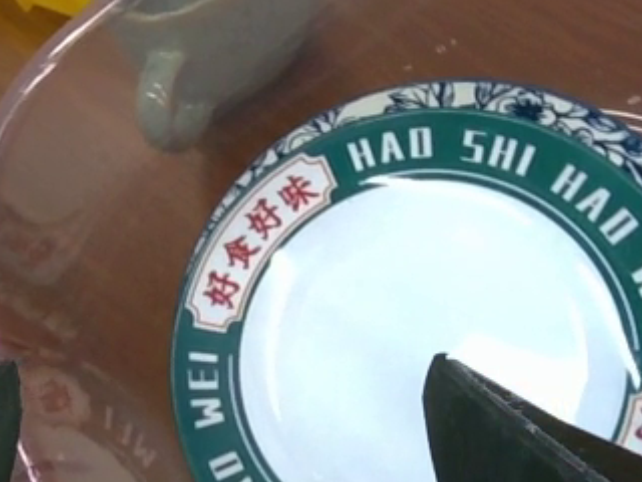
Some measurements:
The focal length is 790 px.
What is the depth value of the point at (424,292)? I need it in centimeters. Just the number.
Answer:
32.5
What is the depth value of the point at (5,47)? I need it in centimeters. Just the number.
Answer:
48.3
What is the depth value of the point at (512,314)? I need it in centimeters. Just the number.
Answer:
31.5
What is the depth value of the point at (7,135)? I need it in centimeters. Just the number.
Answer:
25.5
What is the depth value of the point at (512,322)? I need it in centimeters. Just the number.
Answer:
31.4
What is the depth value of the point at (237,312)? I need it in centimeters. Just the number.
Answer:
33.1
